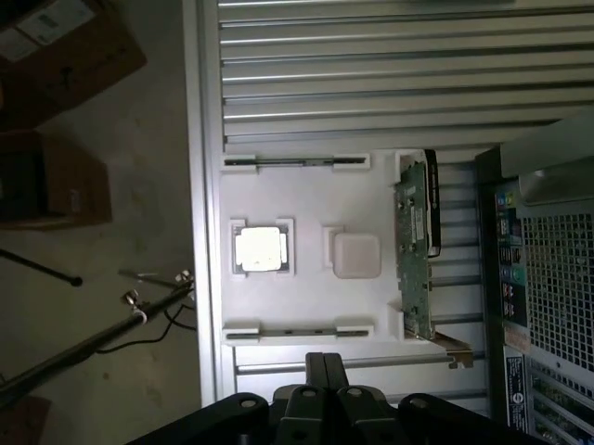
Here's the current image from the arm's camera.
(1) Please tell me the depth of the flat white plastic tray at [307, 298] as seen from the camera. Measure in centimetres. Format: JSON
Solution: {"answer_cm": 36.7}
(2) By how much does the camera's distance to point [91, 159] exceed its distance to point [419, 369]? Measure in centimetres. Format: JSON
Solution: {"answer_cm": 77.4}
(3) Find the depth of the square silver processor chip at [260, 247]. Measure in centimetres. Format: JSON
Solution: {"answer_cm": 35.6}
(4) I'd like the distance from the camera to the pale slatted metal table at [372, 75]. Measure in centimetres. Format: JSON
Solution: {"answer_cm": 38.2}
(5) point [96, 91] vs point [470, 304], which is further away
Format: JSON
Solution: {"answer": "point [96, 91]"}
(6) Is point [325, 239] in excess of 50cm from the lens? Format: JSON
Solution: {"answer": false}
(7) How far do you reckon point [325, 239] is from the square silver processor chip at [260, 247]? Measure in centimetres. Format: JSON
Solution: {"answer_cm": 6.5}
